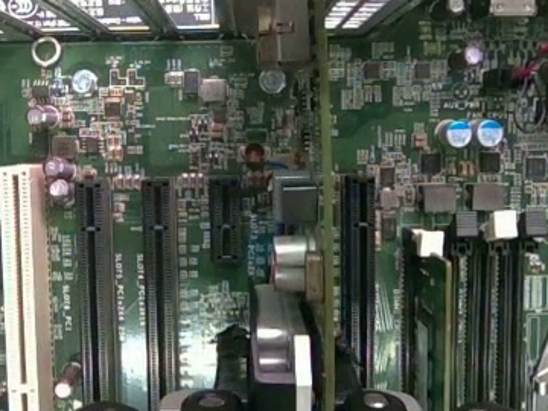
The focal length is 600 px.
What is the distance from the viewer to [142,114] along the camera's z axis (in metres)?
0.18

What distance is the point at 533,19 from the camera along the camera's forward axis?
184 millimetres

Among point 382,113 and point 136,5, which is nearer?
point 136,5

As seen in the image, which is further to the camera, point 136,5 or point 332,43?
point 332,43

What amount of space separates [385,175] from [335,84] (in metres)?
0.03

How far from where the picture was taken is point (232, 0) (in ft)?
0.44

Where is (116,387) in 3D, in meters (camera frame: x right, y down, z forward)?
(-0.050, 0.057, 0.191)

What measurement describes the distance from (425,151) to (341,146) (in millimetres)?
26

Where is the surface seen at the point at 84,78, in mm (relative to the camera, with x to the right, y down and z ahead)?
(-59, -39, 180)

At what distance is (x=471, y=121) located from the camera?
0.19 m

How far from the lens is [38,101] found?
181mm

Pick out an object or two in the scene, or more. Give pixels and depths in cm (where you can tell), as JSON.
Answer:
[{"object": "green board", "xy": [140, 111], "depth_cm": 18.3}, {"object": "gpu", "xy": [323, 250]}]

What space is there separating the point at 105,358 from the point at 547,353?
14.1 cm

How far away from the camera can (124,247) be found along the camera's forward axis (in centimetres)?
18.7

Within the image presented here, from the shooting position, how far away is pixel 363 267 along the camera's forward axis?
0.608 feet

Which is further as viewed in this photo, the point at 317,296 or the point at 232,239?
the point at 232,239

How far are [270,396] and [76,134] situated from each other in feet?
0.36

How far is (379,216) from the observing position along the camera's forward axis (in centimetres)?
19.1
